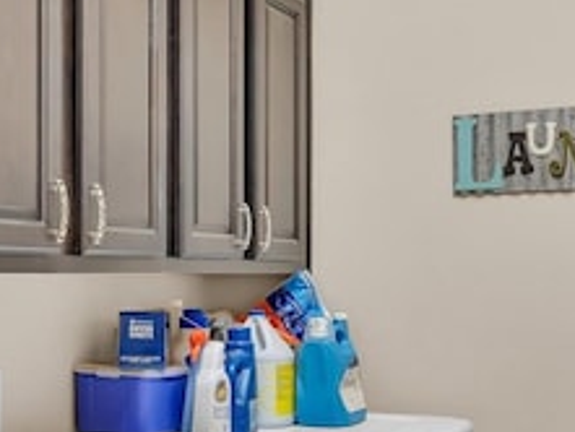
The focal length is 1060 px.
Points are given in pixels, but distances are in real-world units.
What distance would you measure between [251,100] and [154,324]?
603mm

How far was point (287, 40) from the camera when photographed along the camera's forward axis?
2840mm

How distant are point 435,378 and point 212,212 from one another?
2.89 ft

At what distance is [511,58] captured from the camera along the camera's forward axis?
286 cm

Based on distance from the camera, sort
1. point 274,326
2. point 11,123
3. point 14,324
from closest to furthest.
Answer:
point 11,123
point 14,324
point 274,326

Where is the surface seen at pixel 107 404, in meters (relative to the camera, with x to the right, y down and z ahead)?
(-0.40, 0.42, 2.33)

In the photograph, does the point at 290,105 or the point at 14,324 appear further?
the point at 290,105

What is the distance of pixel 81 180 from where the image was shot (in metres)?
1.87

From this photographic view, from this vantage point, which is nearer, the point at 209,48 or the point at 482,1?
the point at 209,48

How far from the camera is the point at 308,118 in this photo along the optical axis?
3.00m

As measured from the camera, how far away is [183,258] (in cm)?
224

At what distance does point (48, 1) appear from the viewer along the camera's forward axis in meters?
1.80

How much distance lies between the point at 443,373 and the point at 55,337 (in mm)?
1083

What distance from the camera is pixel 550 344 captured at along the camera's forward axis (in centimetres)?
279

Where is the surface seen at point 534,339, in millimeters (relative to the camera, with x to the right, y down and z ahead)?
(622, 319, 2807)

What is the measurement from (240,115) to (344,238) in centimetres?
62

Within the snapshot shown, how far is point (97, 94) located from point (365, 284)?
1254mm

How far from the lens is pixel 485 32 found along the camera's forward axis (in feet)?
9.49

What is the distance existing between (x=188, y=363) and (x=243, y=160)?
505 mm

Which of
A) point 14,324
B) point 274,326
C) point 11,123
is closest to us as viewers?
point 11,123

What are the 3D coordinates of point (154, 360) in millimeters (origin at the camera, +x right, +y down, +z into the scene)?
(-306, 332, 2411)

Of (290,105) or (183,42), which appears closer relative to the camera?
(183,42)

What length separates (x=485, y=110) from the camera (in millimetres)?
2881
